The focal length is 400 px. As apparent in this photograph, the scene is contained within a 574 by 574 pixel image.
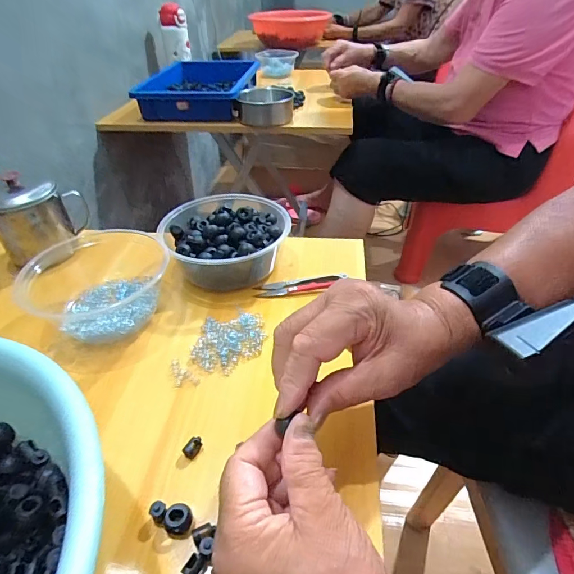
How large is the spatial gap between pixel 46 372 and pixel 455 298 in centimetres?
26.6

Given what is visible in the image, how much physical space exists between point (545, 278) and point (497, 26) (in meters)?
0.74

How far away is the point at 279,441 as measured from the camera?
0.24 metres

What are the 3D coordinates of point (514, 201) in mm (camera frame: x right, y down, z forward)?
(572, -214, 1005)

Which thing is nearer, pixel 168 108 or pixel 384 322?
pixel 384 322

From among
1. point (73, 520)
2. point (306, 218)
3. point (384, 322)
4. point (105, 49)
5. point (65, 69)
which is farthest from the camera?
point (306, 218)

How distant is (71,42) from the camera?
874mm

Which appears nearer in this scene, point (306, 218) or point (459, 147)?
point (459, 147)

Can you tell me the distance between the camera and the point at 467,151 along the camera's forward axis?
0.93m

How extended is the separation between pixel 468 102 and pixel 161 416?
2.917 feet

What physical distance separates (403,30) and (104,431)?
6.295ft

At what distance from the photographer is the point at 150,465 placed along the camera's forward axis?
309 millimetres

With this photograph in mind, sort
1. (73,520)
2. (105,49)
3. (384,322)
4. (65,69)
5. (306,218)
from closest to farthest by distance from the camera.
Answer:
(73,520)
(384,322)
(65,69)
(105,49)
(306,218)

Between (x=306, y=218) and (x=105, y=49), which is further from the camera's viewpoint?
(x=306, y=218)

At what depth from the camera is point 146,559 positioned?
0.24 meters

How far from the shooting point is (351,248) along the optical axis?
51.3cm

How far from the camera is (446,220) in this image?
1063 millimetres

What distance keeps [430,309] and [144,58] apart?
116.6 centimetres

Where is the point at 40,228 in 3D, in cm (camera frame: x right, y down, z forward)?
(-28.2, -6.6, 45.8)

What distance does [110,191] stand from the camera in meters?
1.03

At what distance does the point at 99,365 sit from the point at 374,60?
1.10 metres

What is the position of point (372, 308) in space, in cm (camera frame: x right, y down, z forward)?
(5.0, 1.2, 23.5)

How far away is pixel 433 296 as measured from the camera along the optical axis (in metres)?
0.28
